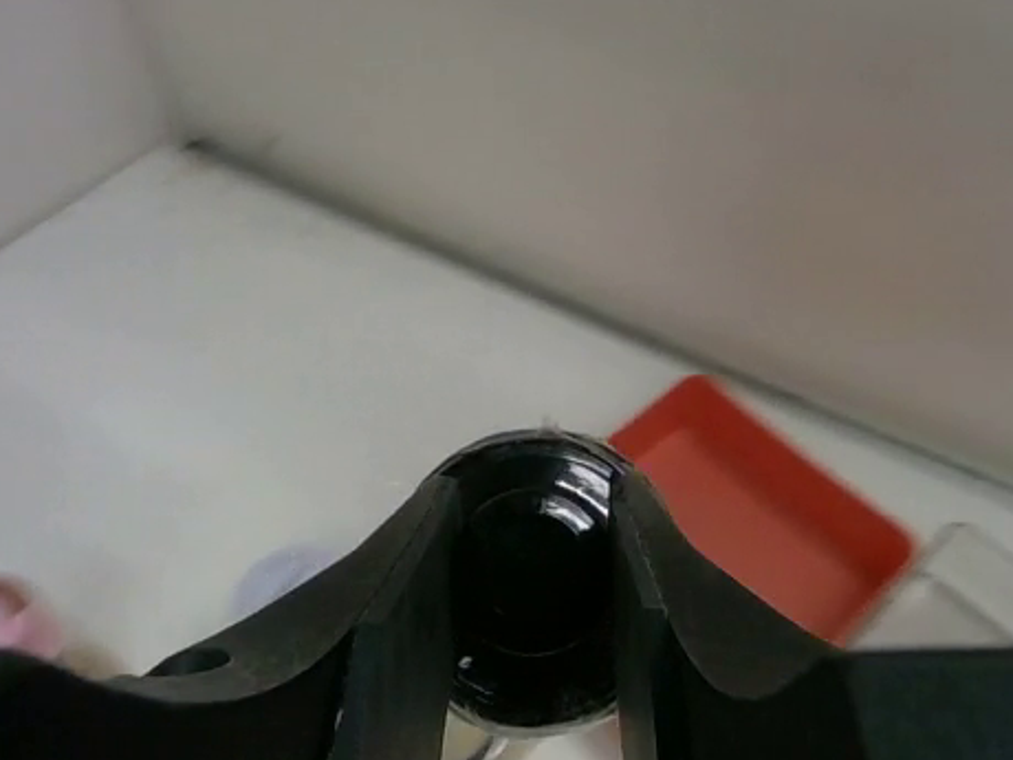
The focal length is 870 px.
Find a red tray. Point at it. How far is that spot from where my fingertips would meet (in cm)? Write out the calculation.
Where the fingertips would meet: at (537, 493), depth ≈ 14.9 cm
Red tray: at (756, 507), depth ≈ 57.5 cm
Forward = object depth - fingertip depth = 57.5 - 14.9 = 42.6 cm
Right of the fingertips ≈ 12.9 cm
Down from the fingertips ≈ 6.5 cm
Total distance = sqrt(forward^2 + right^2 + down^2) = sqrt(42.6^2 + 12.9^2 + 6.5^2) = 45.0 cm
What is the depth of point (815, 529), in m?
0.57
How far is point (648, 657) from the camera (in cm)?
7.3
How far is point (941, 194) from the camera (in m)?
0.50
